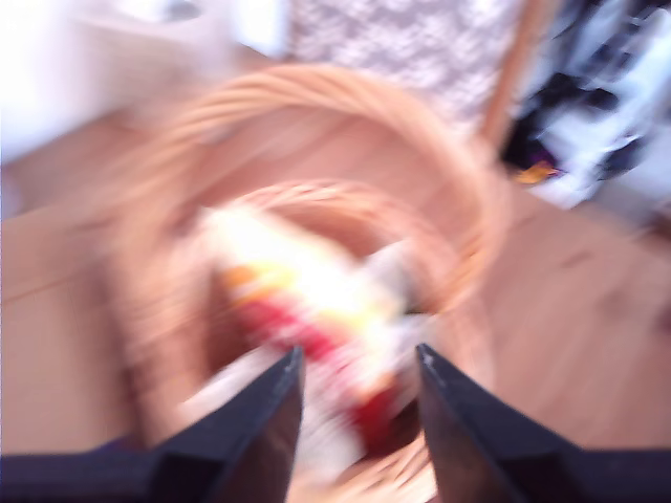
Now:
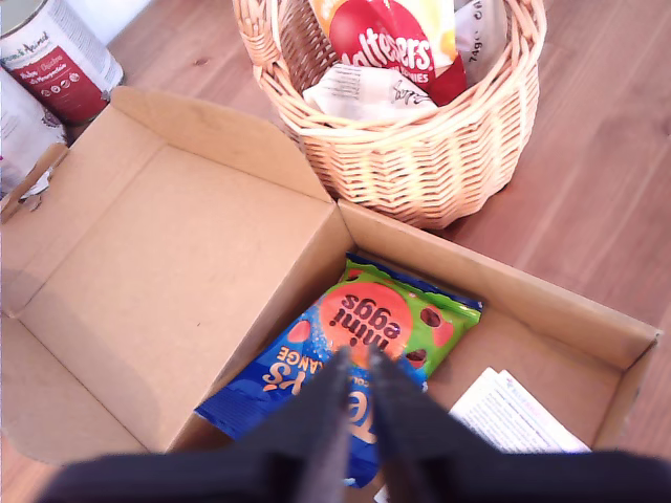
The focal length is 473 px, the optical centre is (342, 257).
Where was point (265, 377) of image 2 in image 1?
out of view
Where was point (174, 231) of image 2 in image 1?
out of view
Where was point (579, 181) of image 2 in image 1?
out of view
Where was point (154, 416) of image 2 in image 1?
out of view
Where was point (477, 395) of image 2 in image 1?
out of view
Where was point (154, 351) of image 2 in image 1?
out of view
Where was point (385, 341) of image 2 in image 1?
out of view
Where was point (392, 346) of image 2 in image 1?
out of view
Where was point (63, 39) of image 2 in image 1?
out of view
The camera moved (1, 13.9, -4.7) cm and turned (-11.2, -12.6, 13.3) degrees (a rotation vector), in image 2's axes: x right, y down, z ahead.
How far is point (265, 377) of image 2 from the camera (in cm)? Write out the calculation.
Match in image 1: out of view, so can't triangulate
Depth: about 29.3 cm
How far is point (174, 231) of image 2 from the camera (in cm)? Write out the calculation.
Match in image 1: out of view, so can't triangulate
Depth: about 36.0 cm
